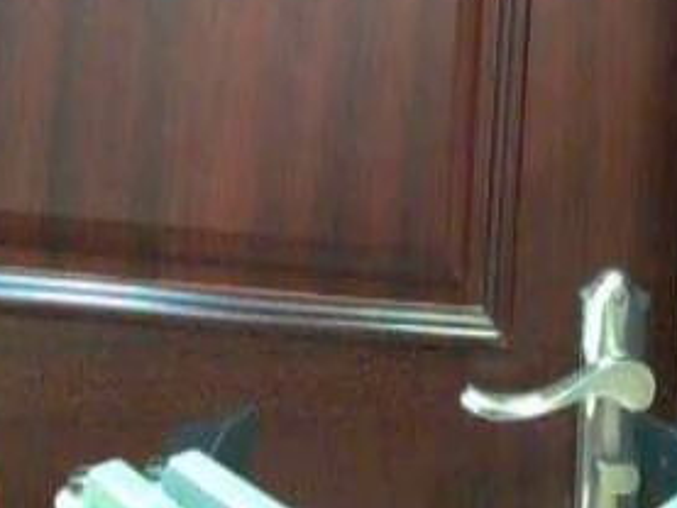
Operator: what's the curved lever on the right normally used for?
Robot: it's used for opening and closing a door.
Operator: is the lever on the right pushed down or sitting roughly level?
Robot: it's sitting roughly level, not pushed down.
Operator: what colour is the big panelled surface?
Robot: dark reddish brown
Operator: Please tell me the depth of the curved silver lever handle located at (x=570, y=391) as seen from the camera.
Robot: 48.8 centimetres
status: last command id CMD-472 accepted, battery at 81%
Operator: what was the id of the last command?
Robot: CMD-472
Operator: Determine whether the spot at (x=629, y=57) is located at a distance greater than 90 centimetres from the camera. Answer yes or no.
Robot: No
